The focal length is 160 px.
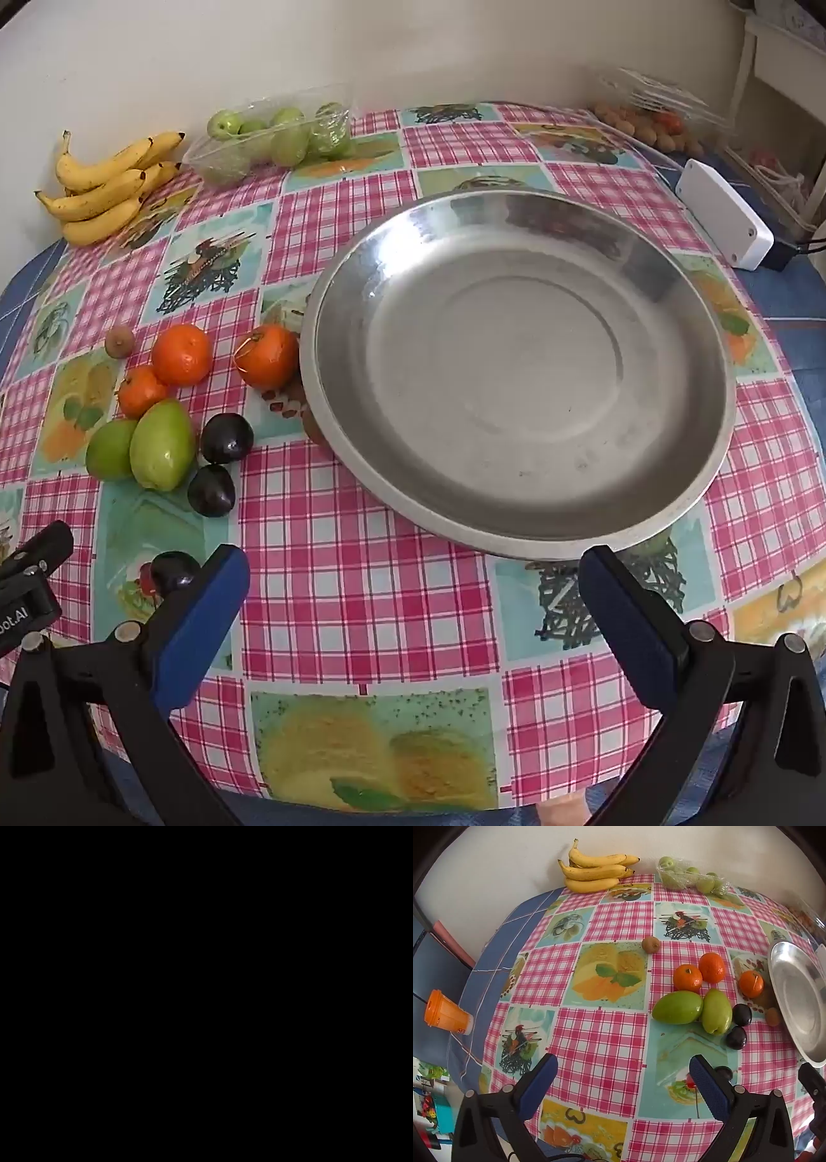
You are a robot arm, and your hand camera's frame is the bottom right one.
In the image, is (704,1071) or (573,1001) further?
(573,1001)

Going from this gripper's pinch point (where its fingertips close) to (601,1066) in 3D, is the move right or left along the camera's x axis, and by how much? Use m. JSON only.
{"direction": "left", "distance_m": 0.023}

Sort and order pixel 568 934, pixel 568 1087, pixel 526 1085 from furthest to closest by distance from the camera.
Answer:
pixel 568 934, pixel 568 1087, pixel 526 1085

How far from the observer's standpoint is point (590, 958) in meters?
0.238

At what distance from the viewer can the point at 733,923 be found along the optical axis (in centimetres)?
22.1

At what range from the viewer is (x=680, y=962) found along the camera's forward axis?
20.7 centimetres

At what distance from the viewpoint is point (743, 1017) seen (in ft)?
0.468

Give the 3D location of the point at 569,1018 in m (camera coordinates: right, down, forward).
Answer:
(-0.070, 0.014, 0.203)

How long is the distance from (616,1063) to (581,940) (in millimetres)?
214

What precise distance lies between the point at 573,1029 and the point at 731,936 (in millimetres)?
300

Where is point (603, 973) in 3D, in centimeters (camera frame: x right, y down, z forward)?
(-2.7, -5.0, 22.2)

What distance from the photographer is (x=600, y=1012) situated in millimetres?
199

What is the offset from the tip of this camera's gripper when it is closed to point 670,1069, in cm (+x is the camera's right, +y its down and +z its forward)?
(5.2, 3.1, 2.6)

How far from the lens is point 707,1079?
0.241ft

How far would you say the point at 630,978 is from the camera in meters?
0.211

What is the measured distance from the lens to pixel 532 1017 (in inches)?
8.49

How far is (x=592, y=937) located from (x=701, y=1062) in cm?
25.4

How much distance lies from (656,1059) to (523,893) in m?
0.738

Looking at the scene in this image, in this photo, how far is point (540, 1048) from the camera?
7.55 inches

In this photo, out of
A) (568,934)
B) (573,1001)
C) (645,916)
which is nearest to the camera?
(573,1001)

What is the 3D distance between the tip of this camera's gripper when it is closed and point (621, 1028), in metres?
0.056

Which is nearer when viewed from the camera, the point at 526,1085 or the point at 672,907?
the point at 526,1085

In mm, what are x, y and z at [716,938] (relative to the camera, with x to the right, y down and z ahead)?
(159, -118, 214)

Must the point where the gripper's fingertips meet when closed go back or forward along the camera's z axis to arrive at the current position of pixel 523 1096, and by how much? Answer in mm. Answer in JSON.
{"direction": "back", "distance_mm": 73}

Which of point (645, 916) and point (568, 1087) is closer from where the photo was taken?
point (568, 1087)

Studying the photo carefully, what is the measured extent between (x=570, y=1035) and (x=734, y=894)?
1.682 ft

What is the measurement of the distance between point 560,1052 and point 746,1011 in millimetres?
233
